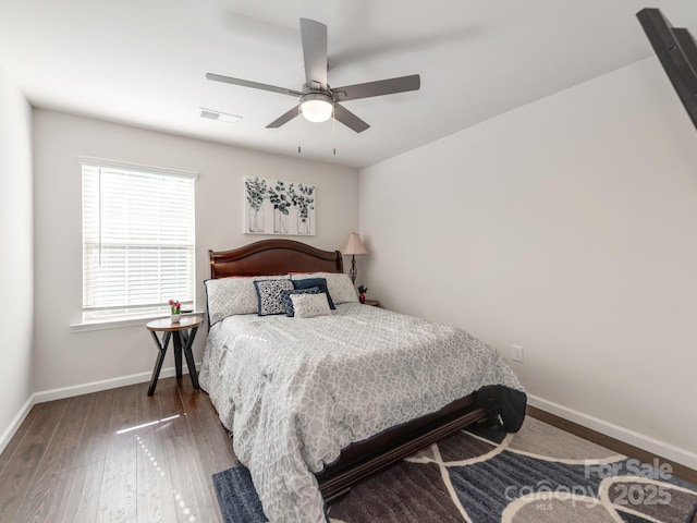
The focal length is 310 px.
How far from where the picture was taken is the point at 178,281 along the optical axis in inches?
131

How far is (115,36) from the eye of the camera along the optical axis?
180 cm

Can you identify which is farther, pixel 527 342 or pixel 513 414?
pixel 527 342

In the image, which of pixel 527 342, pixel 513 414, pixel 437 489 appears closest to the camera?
pixel 437 489

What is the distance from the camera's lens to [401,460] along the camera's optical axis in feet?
6.07

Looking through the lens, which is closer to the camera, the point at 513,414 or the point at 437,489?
the point at 437,489

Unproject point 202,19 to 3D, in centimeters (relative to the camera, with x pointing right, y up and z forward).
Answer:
(-78, 130, 167)

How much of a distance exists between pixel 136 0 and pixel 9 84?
146 cm

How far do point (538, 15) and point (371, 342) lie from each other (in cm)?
205

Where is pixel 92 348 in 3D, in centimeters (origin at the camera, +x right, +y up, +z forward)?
(-237, -80, 289)

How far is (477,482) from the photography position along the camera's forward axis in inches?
68.7

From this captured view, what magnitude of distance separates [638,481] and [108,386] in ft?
13.3

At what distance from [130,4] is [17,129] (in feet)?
5.17

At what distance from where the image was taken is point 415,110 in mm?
2715

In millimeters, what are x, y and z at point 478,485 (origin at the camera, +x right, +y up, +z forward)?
(717, -1233, 1723)

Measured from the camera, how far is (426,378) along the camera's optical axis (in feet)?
6.26

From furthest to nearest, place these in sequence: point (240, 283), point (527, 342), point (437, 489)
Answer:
point (240, 283) > point (527, 342) > point (437, 489)

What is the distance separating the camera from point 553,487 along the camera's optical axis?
1701 mm

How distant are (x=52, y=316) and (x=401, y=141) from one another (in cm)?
372

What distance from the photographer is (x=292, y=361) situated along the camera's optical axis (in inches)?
67.9

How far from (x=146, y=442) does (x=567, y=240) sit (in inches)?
133

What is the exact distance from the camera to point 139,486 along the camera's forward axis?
1730 millimetres
